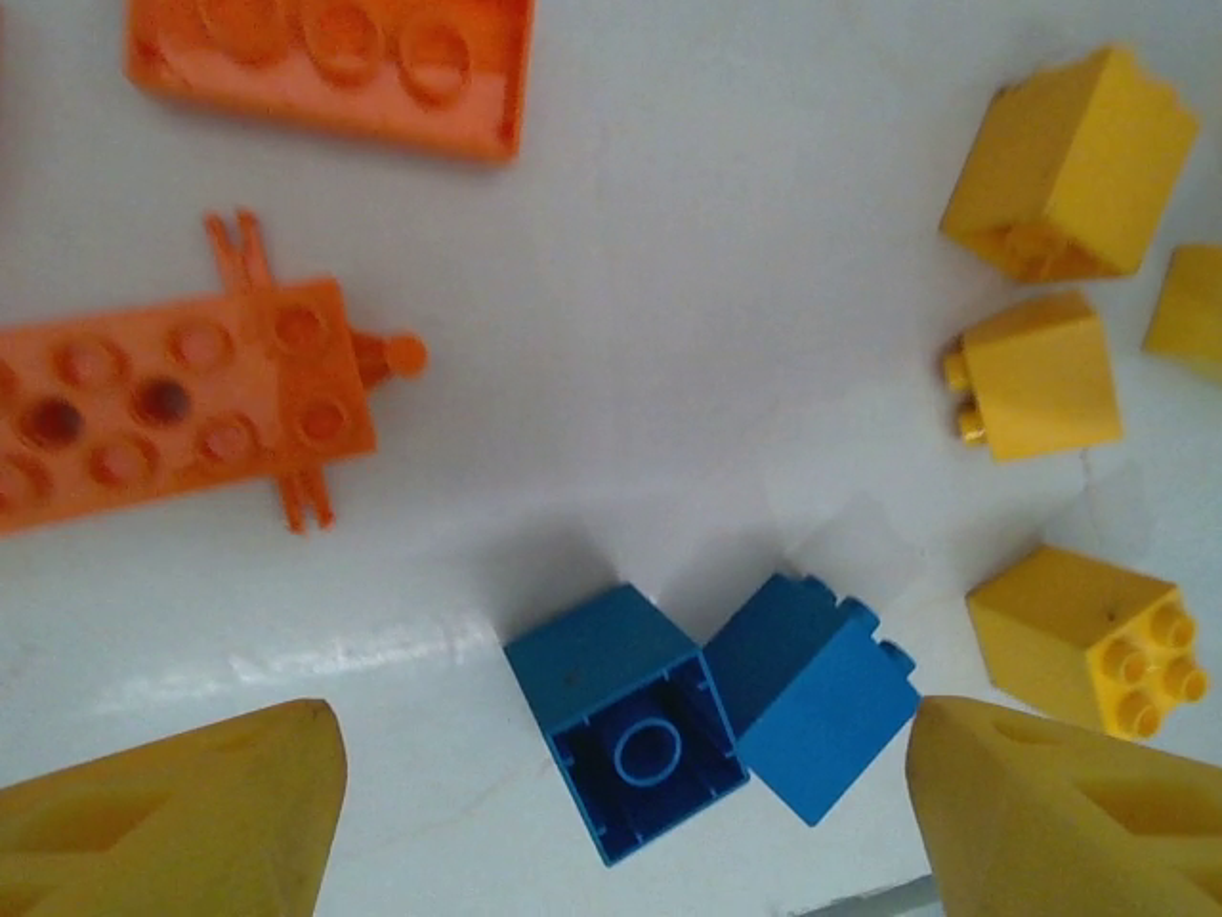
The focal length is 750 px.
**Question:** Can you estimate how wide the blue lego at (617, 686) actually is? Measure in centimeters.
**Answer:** Just about 3 cm.

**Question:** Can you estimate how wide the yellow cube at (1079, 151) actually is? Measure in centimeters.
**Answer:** Just about 4 cm.

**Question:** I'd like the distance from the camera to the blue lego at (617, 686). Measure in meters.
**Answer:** The camera is 0.13 m from the blue lego at (617, 686).

